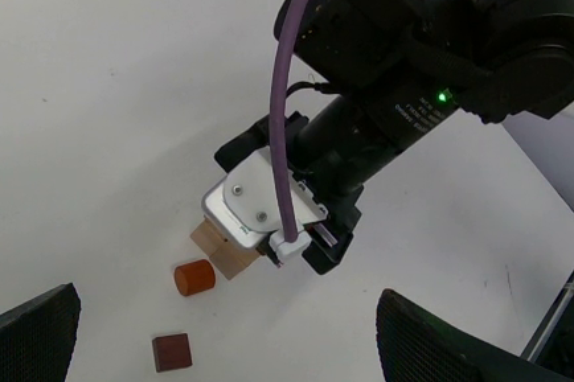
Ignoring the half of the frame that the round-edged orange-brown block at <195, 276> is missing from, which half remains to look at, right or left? left
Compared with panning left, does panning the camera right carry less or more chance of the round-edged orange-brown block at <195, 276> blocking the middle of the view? less
